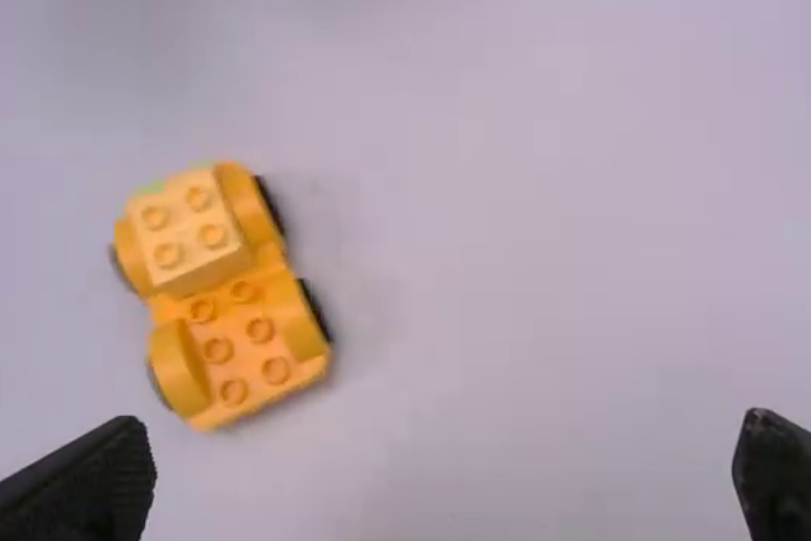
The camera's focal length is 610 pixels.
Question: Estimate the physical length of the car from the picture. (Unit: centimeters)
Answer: 8.8 centimeters.

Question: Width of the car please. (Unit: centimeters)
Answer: 5.4 centimeters.

